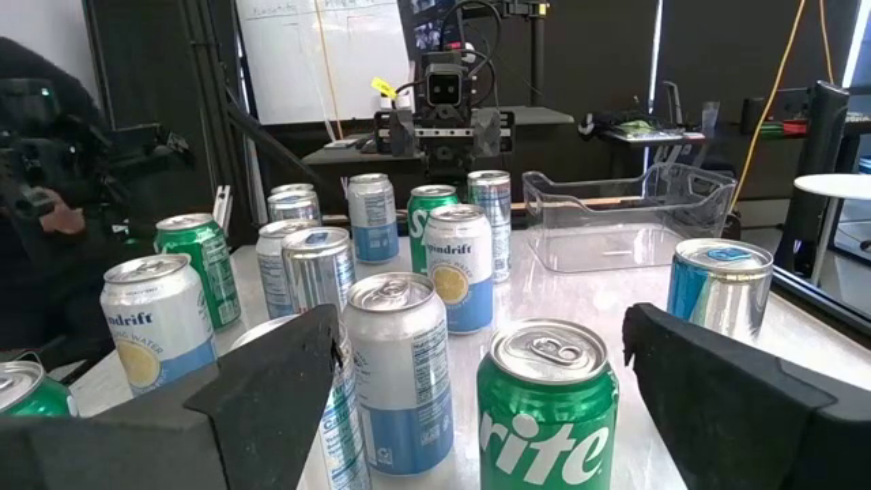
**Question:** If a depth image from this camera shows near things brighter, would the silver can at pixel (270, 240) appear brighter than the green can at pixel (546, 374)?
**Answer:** No.

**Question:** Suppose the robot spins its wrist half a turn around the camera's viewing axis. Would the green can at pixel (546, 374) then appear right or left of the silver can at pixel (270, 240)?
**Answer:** Left.

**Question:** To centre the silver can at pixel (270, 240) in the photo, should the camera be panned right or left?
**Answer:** Left.

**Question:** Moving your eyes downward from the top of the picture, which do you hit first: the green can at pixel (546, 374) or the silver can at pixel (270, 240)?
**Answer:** The silver can.

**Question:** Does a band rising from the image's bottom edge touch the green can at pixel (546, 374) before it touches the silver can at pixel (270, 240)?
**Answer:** Yes.

